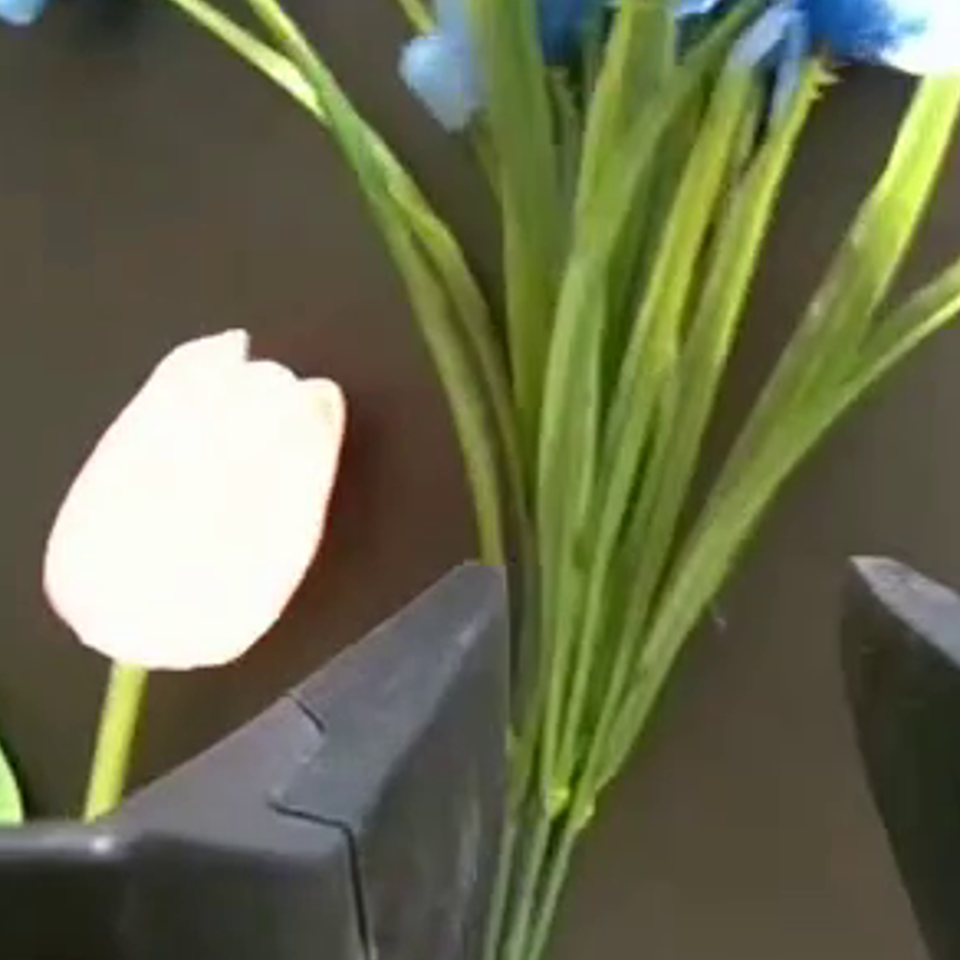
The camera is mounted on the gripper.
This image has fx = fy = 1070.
> To pick up the blossom at column 192, row 517, how wide is it across in metres? Leave out the unit.
0.032
> What distance is there between the stem at column 120, row 761 and the blossom at column 192, row 517 in metres? Leave out the unit.
0.048
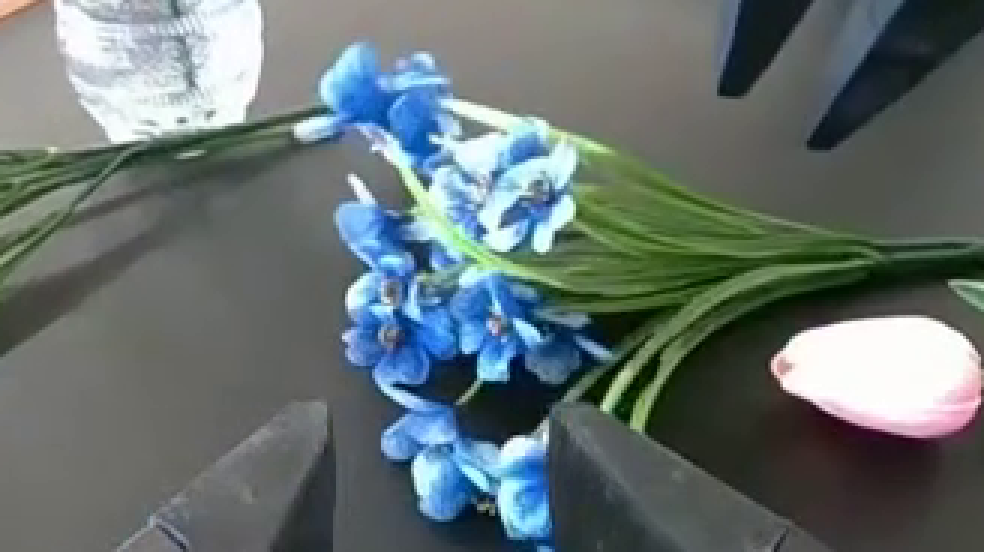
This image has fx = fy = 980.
> To pick up the pink tulip at column 886, row 370, how wide is it across in metres? Leave out the unit.
0.029
